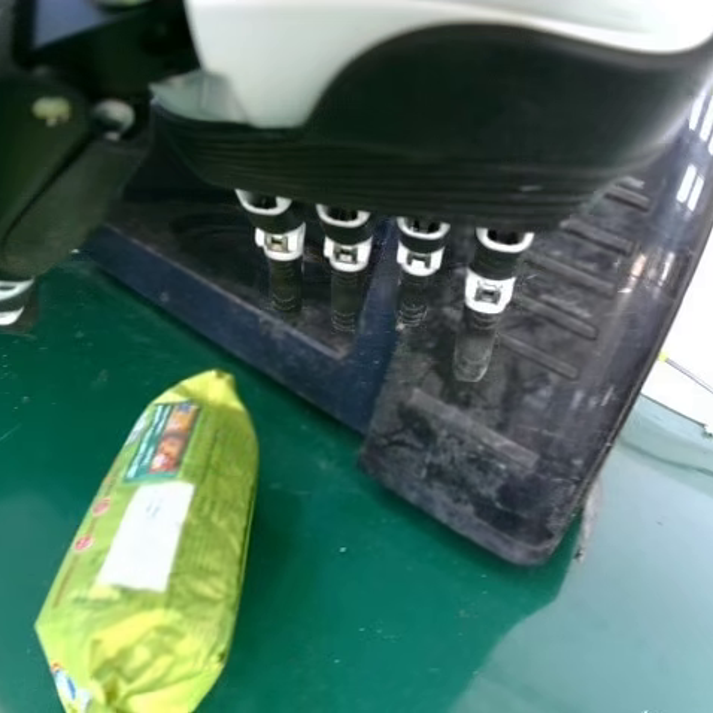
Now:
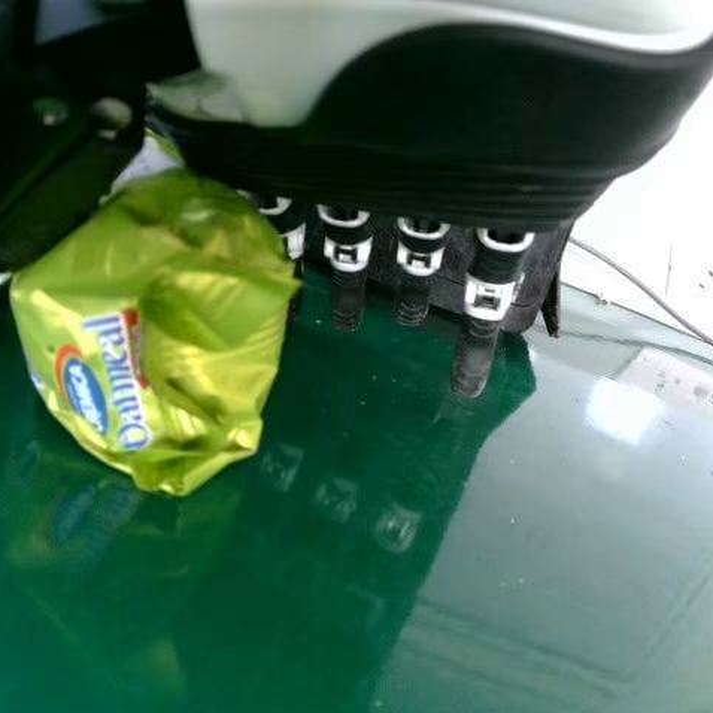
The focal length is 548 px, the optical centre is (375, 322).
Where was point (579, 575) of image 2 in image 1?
out of view
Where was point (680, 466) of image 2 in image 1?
out of view
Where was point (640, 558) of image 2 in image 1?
out of view
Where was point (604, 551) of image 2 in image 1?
out of view
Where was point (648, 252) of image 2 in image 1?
out of view
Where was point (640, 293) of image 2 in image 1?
out of view
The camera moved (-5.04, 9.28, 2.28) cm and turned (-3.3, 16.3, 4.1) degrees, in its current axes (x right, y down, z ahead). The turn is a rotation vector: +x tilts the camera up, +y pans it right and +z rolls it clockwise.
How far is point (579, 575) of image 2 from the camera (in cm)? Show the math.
In image 1: out of view, so can't triangulate
Depth ≈ 9.8 cm
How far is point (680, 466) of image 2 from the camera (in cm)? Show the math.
In image 1: out of view, so can't triangulate
Depth ≈ 17.2 cm
